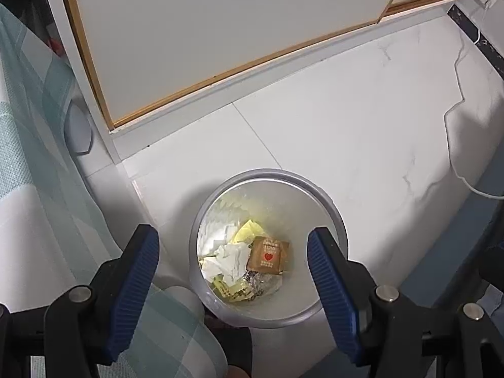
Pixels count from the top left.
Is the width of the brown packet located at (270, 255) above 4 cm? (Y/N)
Y
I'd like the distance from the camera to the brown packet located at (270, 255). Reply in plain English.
The camera sees the brown packet located at (270, 255) at a depth of 52.8 cm.
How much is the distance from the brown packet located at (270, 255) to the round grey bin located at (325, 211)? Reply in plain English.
Between the brown packet located at (270, 255) and the round grey bin located at (325, 211), the distance is 17.2 cm.
